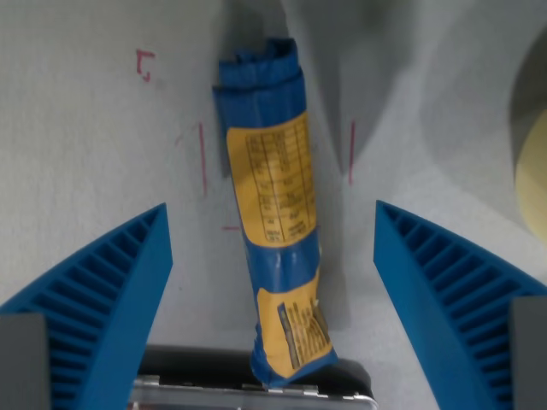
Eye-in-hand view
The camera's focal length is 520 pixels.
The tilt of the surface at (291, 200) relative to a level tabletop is 19°.
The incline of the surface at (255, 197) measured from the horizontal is 31°.
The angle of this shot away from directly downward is 24°.
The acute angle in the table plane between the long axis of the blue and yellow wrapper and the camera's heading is 6°.
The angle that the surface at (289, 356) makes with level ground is 6°.
